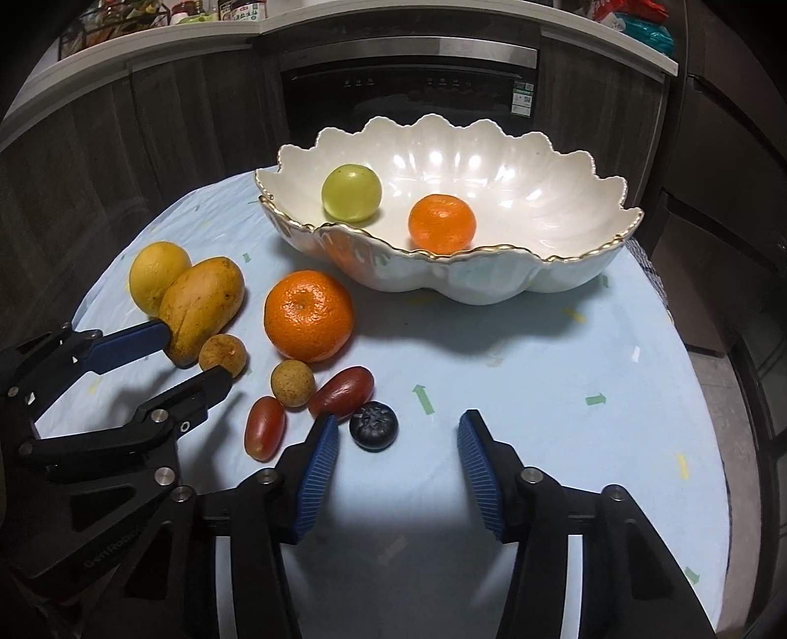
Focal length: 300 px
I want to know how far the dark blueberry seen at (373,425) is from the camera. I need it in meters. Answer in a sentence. The distance from the camera to the dark blueberry seen at (373,425) is 0.122 meters.
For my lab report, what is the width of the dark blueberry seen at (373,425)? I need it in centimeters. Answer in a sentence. The real-world width of the dark blueberry seen at (373,425) is close to 2.1 centimeters.
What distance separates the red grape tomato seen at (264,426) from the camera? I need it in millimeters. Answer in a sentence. The depth of the red grape tomato seen at (264,426) is 119 millimeters.
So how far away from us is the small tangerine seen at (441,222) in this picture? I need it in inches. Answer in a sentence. Measured from the camera, the small tangerine seen at (441,222) is 6.9 inches away.
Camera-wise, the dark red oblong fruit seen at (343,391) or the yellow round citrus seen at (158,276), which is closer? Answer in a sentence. Looking at the dark red oblong fruit seen at (343,391) and the yellow round citrus seen at (158,276), what sits nearer the lens is the dark red oblong fruit.
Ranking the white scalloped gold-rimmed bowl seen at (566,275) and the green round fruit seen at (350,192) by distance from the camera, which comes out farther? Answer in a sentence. Ranking the white scalloped gold-rimmed bowl seen at (566,275) and the green round fruit seen at (350,192) by depth, the farther comes out as the green round fruit.
